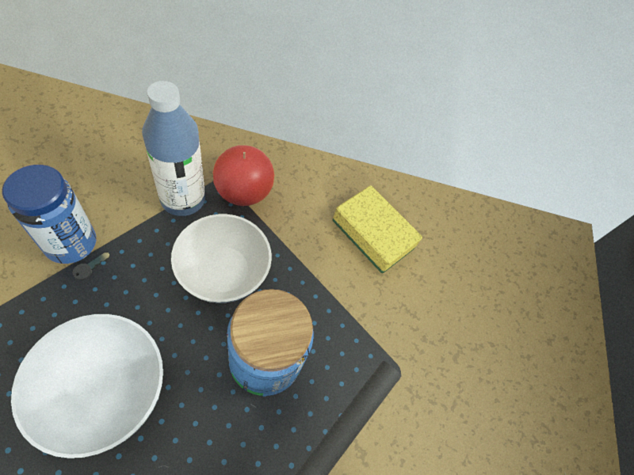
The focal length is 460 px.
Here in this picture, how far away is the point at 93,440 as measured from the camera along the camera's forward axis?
0.447m

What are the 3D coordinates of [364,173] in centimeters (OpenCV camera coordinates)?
(7.2, -9.5, 68.3)

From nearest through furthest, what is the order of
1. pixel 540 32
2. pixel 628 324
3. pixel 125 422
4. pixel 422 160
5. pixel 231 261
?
1. pixel 125 422
2. pixel 231 261
3. pixel 628 324
4. pixel 422 160
5. pixel 540 32

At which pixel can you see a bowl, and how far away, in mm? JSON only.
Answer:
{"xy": [87, 385], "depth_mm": 481}

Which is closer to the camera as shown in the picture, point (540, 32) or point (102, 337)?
point (102, 337)

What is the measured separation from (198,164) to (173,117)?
7.9 centimetres

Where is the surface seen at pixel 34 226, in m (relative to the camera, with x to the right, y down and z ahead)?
(-0.288, -0.011, 0.466)

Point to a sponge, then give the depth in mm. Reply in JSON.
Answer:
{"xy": [376, 229], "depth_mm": 598}

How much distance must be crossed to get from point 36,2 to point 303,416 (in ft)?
6.553

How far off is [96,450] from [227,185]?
1.030 feet

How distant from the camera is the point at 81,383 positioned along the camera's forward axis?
1.579ft

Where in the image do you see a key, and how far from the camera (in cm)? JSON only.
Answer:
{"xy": [88, 267], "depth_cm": 54.5}

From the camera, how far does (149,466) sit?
45.7 cm

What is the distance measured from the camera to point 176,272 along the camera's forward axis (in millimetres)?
519

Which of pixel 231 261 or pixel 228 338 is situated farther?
pixel 231 261

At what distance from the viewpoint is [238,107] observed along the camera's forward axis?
1.666 metres

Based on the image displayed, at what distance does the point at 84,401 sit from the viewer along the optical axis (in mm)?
473

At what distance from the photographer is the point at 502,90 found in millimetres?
1933

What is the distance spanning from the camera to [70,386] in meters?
0.478

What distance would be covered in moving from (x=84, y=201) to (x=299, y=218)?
0.280 m
